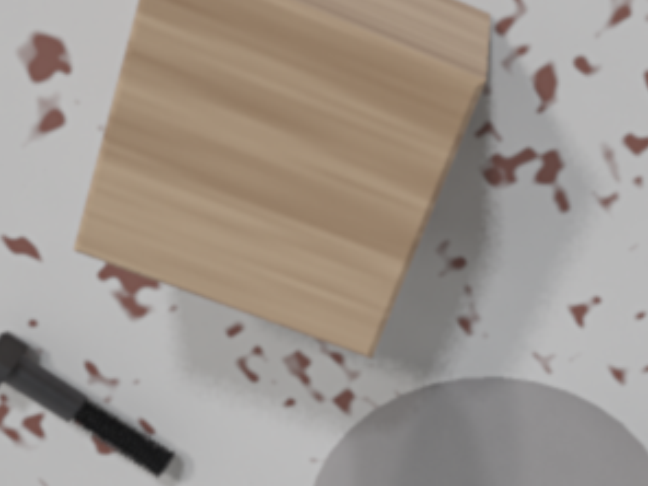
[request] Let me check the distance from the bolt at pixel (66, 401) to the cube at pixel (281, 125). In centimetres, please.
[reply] 8.3
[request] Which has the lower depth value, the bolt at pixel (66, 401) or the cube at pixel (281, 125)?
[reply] cube
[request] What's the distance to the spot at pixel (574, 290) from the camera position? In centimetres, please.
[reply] 19.8
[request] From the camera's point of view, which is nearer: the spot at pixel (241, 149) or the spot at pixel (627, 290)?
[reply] spot at pixel (241, 149)
